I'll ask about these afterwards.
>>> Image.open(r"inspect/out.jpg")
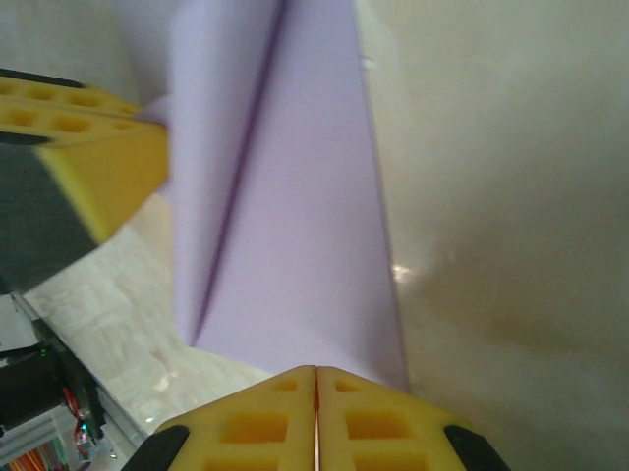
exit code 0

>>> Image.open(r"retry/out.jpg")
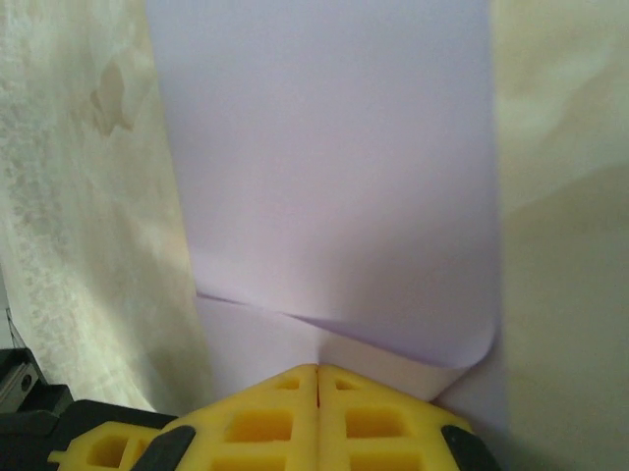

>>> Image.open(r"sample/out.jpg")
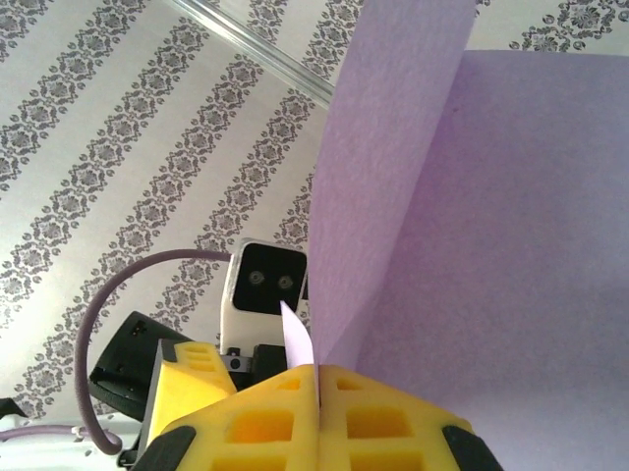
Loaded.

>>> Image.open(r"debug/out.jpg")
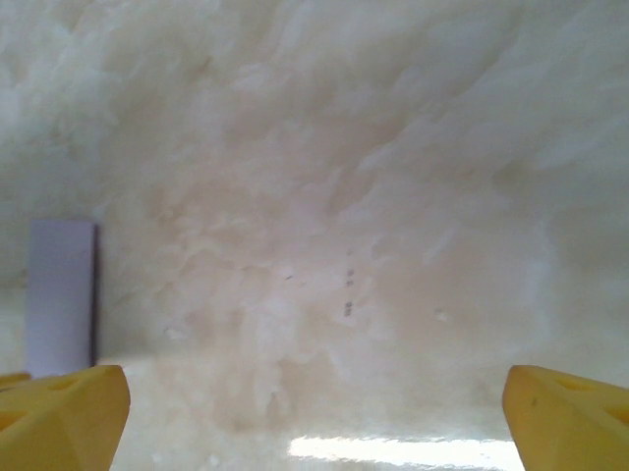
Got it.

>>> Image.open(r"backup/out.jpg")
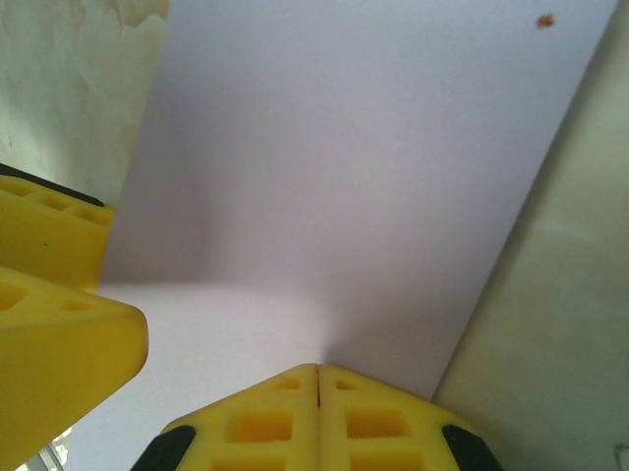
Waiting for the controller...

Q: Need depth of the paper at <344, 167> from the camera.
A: 8.0 centimeters
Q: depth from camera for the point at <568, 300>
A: 6.0 centimeters
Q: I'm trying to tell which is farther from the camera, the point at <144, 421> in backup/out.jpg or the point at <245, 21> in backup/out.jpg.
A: the point at <144, 421> in backup/out.jpg
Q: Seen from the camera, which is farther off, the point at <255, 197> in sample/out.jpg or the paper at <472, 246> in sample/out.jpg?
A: the point at <255, 197> in sample/out.jpg
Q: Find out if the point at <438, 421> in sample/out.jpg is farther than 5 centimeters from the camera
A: yes
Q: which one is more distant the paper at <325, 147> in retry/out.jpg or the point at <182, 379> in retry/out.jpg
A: the point at <182, 379> in retry/out.jpg
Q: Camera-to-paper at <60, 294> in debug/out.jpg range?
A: 28.4 centimeters
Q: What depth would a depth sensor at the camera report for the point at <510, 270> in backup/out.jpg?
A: 6.4 centimeters
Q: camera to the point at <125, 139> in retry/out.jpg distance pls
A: 15.5 centimeters
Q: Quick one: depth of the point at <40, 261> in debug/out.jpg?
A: 29.8 centimeters
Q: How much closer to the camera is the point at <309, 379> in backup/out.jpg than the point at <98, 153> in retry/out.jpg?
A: 10.0 centimeters
